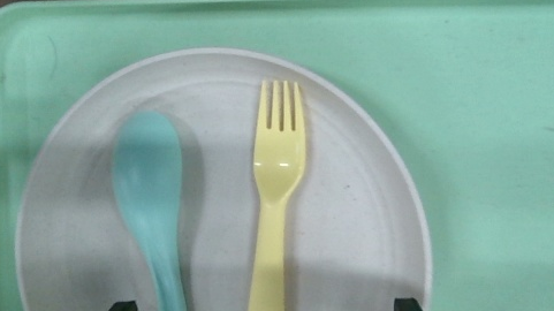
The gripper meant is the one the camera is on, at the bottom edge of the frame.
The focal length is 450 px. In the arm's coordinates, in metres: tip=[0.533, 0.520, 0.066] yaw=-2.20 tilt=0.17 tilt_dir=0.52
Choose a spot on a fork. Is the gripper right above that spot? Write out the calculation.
Fork: pixel (273, 237)
Spot straight below the gripper: (291, 262)
Error right in the picture: about -0.008 m
Error up in the picture: about 0.013 m
Picture right, in the arm's axes = (cos(yaw), sin(yaw)) = (cos(-2.20), sin(-2.20)) = (-0.589, -0.808)
Picture up, in the arm's axes = (-sin(yaw), cos(yaw)) = (0.808, -0.589)
Move = error right * picture right + error up * picture up = -0.008 * (-0.589, -0.808) + 0.013 * (0.808, -0.589) = (0.015, -0.001) m
Goal = tip + move = (0.533, 0.520) + (0.015, -0.001) = (0.548, 0.519) m
Length of the move = sqrt(0.015^2 + (-0.001)^2) = 0.015 m
Lined up (within 0.02 m)? 0.015 < 0.02, so yes
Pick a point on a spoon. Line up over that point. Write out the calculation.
Spoon: pixel (157, 203)
Spot straight below the gripper: (291, 262)
Error right in the picture: about -0.061 m
Error up in the picture: about 0.031 m
Picture right, in the arm's axes = (cos(yaw), sin(yaw)) = (cos(-2.20), sin(-2.20)) = (-0.589, -0.808)
Picture up, in the arm's axes = (-sin(yaw), cos(yaw)) = (0.808, -0.589)
Move = error right * picture right + error up * picture up = -0.061 * (-0.589, -0.808) + 0.031 * (0.808, -0.589) = (0.061, 0.031) m
Goal = tip + move = (0.533, 0.520) + (0.061, 0.031) = (0.594, 0.551) m
Length of the move = sqrt(0.061^2 + 0.031^2) = 0.068 m
Lined up before moving (within 0.02 m)? 0.068 >= 0.02, so no
